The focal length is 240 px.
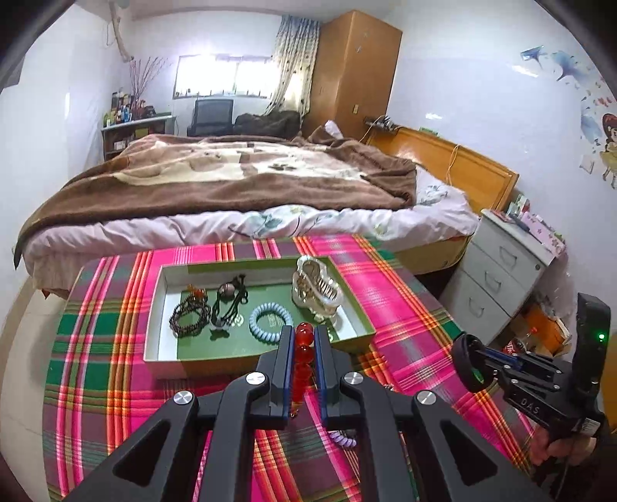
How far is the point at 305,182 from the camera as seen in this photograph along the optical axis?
3.005 ft

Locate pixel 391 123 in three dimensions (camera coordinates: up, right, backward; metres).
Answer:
(1.267, 0.739, -1.673)

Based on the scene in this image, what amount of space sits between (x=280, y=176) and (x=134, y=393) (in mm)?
886

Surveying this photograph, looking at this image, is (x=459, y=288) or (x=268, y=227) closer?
(x=268, y=227)

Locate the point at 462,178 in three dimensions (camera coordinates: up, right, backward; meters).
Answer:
(0.586, 1.001, -1.185)

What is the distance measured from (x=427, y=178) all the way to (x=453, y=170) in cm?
31.6

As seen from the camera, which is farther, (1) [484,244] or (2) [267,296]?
(1) [484,244]

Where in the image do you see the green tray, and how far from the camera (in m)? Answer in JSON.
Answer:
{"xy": [353, 309], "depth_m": 0.291}

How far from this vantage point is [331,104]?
70.29 inches

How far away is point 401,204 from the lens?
0.887 m

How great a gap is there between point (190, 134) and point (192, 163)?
1.634 m

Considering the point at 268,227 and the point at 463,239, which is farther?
the point at 463,239

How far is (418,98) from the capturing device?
1461 mm

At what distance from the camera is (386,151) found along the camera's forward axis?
1.821 m

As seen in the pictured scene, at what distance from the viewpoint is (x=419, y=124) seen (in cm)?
152.6

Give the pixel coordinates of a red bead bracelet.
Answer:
(303, 356)

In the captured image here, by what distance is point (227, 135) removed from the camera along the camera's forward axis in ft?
6.921

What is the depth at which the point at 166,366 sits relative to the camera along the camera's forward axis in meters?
0.177

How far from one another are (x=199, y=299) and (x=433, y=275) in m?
1.175

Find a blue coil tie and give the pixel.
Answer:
(269,322)
